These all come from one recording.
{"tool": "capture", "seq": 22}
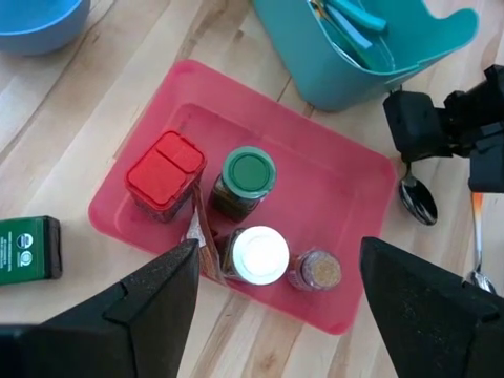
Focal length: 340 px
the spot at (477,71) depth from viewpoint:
50.8 cm
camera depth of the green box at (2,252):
29.0 cm
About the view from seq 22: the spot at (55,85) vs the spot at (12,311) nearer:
The spot at (12,311)
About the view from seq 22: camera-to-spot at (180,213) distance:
35.8 cm
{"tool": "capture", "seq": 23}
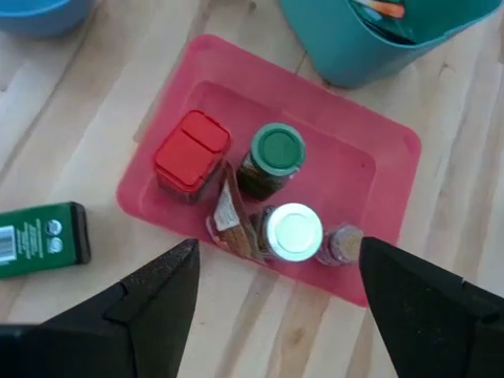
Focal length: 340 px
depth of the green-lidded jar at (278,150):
26.9 cm
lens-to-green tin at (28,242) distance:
29.0 cm
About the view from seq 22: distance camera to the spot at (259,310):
35.5 cm
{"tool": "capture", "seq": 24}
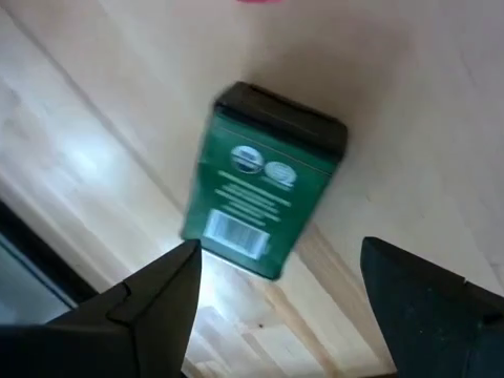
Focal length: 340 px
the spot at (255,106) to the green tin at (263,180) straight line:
3.1 cm
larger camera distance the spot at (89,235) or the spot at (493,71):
The spot at (89,235)
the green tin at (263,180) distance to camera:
14.7 cm
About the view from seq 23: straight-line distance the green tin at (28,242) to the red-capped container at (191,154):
16.1 cm
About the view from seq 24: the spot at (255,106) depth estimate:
13.9 cm
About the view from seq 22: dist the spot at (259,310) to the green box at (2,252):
24.4 cm
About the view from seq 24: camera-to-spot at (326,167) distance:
13.4 cm
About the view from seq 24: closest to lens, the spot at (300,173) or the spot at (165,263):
The spot at (165,263)
